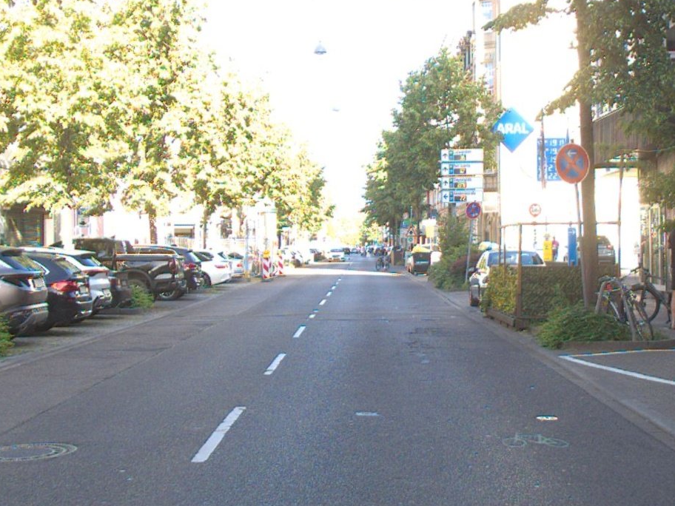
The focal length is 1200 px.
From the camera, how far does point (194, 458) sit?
28.2 feet

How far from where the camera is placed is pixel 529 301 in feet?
70.9

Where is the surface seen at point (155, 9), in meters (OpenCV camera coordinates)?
(-4.40, -5.61, 29.07)

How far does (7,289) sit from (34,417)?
27.2 feet

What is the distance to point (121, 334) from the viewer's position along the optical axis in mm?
22862

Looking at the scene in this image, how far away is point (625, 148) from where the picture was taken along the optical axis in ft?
85.0

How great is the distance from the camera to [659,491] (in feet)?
24.8

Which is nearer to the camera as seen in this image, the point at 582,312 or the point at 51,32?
the point at 582,312

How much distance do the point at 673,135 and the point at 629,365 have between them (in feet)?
38.6

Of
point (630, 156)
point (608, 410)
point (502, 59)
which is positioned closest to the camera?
point (608, 410)

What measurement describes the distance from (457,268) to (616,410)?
30.8 meters

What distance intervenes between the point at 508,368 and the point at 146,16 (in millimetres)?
16871

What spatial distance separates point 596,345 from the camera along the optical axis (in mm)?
17265

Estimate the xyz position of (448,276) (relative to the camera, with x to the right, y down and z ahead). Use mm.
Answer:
(4129, 835, 44295)

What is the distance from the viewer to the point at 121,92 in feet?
91.0

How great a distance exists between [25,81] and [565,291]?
15182 millimetres

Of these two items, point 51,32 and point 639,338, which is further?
point 51,32

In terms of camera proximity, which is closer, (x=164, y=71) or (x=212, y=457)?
(x=212, y=457)

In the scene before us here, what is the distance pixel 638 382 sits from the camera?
13.3 m

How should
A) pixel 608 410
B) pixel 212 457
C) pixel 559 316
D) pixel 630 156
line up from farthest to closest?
pixel 630 156 > pixel 559 316 > pixel 608 410 > pixel 212 457

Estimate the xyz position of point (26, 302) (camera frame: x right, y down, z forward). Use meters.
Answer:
(-4.98, 0.77, 19.42)

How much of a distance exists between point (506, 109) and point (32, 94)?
91.7 ft

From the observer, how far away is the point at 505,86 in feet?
209
